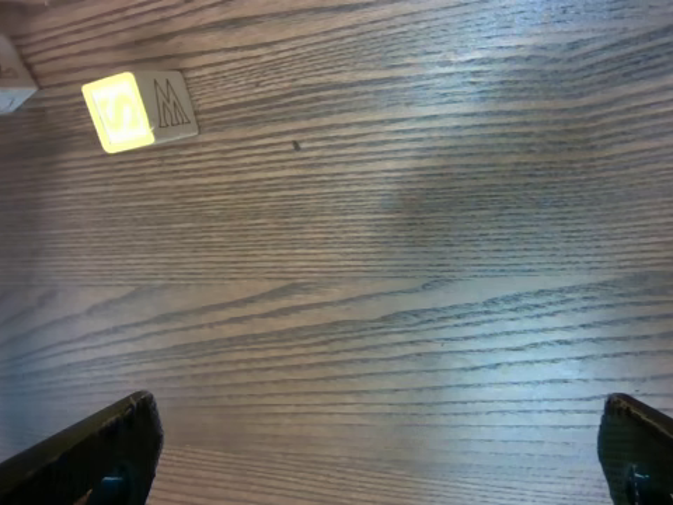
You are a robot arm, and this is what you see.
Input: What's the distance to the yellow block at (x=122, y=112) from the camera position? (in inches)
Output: Approximately 7.9in.
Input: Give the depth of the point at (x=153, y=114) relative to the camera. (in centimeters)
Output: 20.1cm.
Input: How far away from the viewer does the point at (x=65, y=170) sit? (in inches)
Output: Somewhere near 10.6in.
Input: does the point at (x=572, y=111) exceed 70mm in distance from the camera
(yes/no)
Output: yes
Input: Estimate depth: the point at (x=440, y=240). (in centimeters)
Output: 19.9cm, roughly.
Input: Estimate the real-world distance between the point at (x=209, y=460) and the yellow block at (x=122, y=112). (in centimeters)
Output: It comes to 23.2cm.
